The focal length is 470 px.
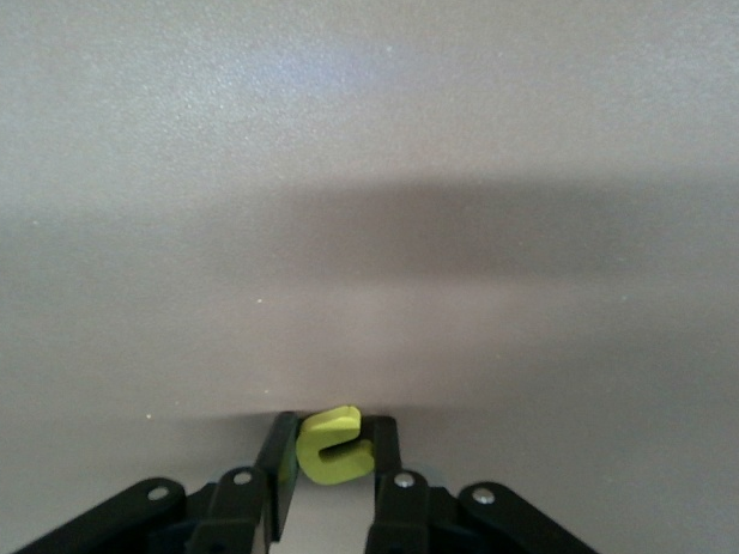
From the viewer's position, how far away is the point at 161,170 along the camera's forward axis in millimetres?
140

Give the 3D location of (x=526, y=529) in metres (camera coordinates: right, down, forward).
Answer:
(0.033, 0.054, 0.098)

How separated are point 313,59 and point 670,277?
12.5 cm

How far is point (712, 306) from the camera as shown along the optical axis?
144 millimetres

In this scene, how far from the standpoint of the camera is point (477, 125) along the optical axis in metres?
0.133

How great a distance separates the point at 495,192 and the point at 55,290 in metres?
0.144

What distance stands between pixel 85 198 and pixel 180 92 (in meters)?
0.045

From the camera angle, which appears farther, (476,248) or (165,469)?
(165,469)

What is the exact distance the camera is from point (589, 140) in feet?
0.437

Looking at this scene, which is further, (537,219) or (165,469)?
(165,469)

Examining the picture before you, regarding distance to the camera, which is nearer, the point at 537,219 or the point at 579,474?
the point at 537,219

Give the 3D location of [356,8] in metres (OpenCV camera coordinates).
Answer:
(-0.004, -0.074, 0.127)

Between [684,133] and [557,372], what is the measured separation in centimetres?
8.0

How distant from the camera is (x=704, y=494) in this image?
0.160 meters

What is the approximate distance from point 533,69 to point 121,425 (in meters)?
0.175

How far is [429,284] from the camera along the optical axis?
0.145 m

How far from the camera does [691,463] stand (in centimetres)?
15.7

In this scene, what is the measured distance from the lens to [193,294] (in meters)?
0.149

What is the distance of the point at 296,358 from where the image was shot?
15.3 cm

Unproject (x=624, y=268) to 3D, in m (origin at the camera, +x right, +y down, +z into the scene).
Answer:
(0.078, -0.003, 0.142)
